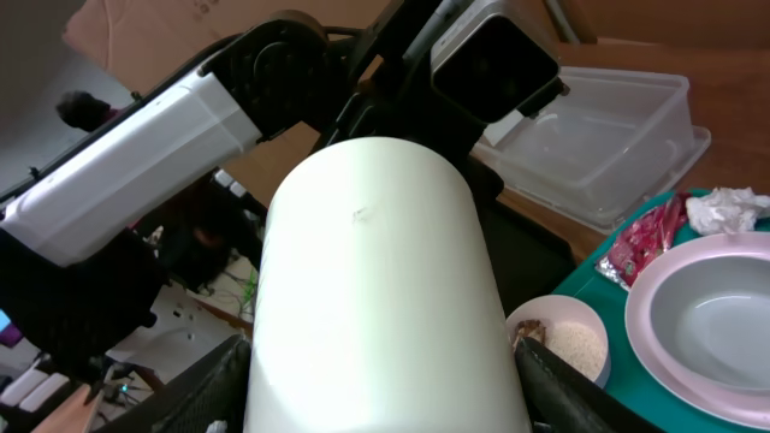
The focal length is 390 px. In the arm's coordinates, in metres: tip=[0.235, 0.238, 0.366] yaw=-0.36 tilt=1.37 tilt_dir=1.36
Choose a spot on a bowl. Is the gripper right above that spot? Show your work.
Bowl: at (710, 307)
Going straight down, the gripper lands at: (380, 358)
Error right in the picture ≈ 0.125 m
Error up in the picture ≈ 0.186 m
Picture right, in the arm's axes = (cos(yaw), sin(yaw)) = (cos(-0.36), sin(-0.36)) = (0.936, -0.352)
Picture up, in the arm's axes = (-sin(yaw), cos(yaw)) = (0.352, 0.936)
Move = error right · picture right + error up · picture up = 0.125 · (0.936, -0.352) + 0.186 · (0.352, 0.936) = (0.182, 0.130) m
New position = tip + move = (0.235, 0.238) + (0.182, 0.130) = (0.417, 0.368) m
Distance to move = √(0.182² + 0.130²) = 0.224 m
Lined up (within 0.02 m)? 0.224 ≥ 0.02, so no
